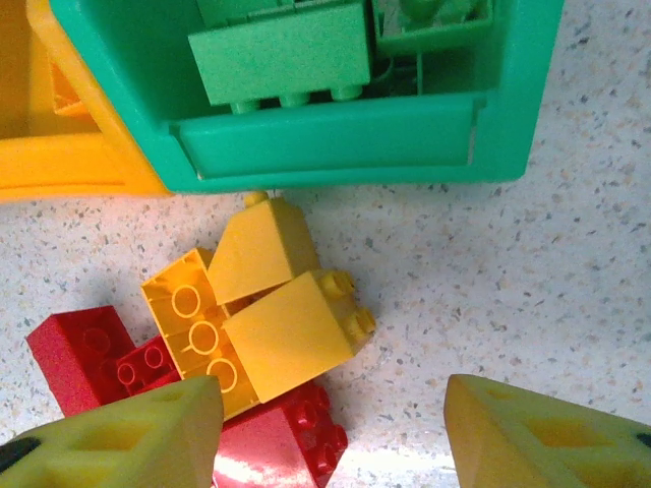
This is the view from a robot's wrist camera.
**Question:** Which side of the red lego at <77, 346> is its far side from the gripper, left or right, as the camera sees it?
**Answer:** left

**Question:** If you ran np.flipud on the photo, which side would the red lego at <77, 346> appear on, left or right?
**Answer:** left

